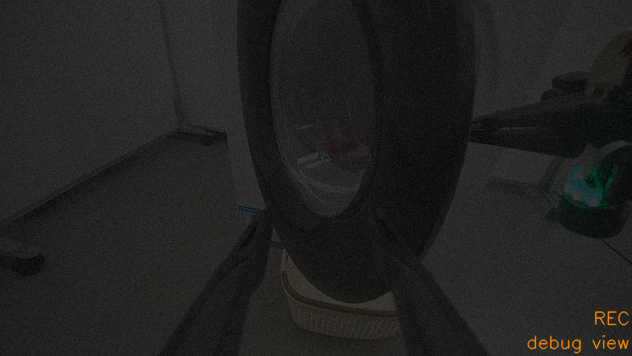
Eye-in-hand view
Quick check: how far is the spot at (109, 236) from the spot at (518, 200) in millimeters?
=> That's roughly 1566mm.
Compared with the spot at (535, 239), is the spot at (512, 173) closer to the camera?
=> no
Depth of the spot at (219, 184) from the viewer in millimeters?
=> 981mm or so.
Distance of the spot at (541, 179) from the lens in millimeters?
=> Around 1047mm.
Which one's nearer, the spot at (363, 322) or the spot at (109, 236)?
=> The spot at (363, 322) sits closer.
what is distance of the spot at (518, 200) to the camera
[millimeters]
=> I'd say 1060mm.
